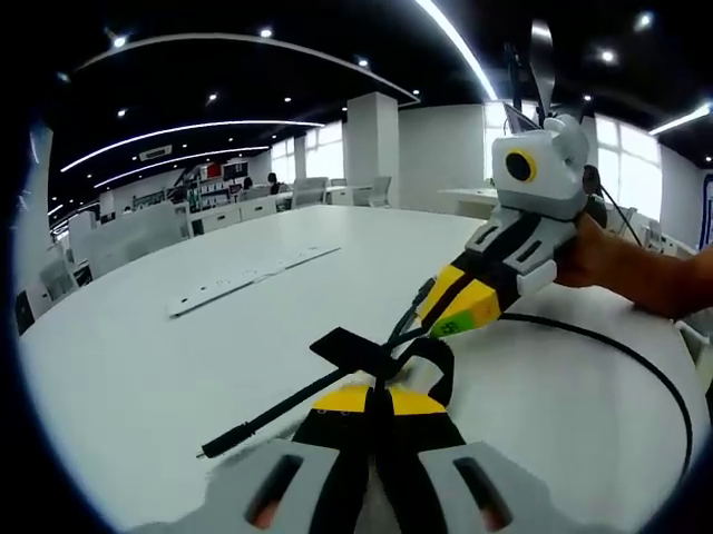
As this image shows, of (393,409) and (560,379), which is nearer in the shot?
(393,409)

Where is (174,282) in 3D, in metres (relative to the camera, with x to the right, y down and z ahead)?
(-0.353, 0.014, 0.305)

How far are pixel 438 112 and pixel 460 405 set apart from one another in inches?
220.78

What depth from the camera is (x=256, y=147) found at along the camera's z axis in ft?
19.076

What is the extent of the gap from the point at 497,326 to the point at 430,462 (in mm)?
167

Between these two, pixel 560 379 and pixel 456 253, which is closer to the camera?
pixel 560 379

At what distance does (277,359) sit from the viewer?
163mm

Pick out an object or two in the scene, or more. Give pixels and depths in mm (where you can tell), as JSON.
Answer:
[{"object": "white strip", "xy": [251, 278], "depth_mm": 302}, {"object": "desk", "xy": [167, 367]}, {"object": "plug", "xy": [217, 446], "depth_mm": 78}, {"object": "cable", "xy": [630, 352]}, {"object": "black Velcro strap", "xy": [348, 349], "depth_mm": 173}]

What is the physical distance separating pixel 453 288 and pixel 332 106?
5.892m

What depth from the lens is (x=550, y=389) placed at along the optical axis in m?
0.113

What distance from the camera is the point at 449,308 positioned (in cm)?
15.1

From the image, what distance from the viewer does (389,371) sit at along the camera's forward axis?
14.7 centimetres

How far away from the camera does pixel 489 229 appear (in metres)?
0.185

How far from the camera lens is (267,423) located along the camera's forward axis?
0.105m

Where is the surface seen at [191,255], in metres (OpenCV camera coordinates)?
(-0.456, -0.047, 0.456)

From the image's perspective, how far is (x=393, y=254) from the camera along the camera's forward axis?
1.255 ft

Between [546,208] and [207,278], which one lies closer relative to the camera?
[546,208]

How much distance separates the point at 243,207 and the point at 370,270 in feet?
7.308
